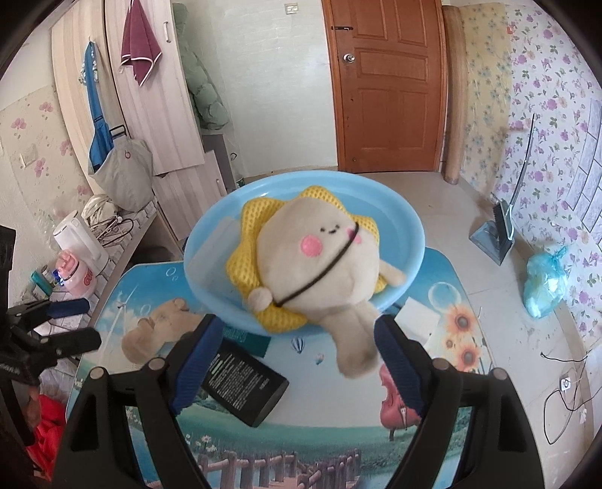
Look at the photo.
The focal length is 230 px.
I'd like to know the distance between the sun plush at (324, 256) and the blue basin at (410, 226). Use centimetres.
14.5
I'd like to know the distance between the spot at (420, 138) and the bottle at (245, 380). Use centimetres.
187.6
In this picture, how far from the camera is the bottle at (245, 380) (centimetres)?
18.7
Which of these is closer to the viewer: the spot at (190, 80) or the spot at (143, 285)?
spot at (143, 285)
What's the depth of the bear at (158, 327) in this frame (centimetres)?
21.9
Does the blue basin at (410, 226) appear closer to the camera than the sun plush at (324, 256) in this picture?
no
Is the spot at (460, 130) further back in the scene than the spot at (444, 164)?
no
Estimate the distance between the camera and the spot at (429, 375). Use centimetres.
6.3
